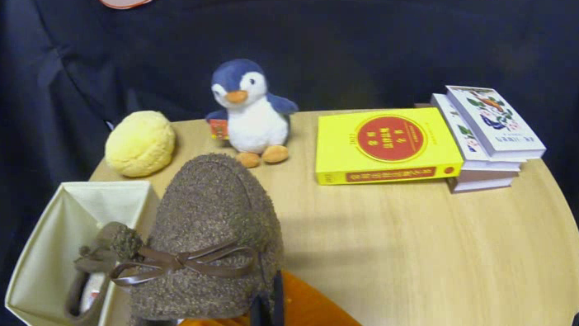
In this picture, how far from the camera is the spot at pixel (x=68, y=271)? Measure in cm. 30.0
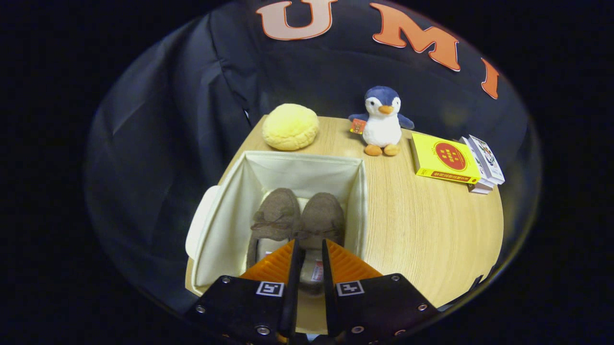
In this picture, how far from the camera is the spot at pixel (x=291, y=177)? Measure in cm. 27.4
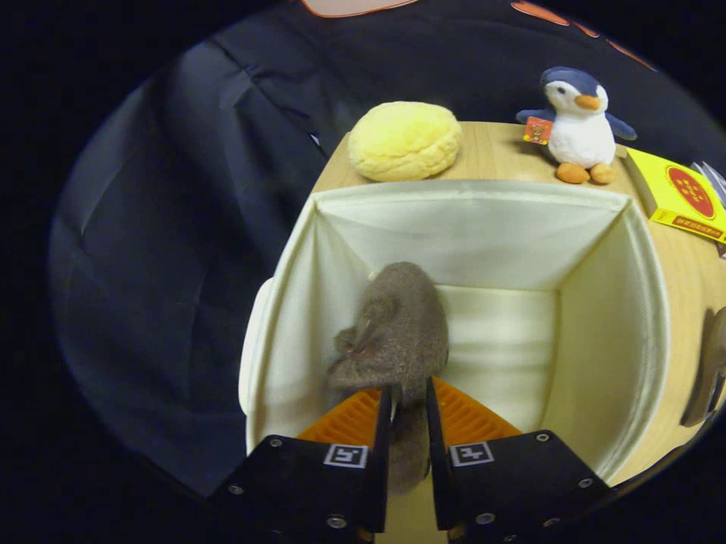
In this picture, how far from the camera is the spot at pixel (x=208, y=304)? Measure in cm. 62.0
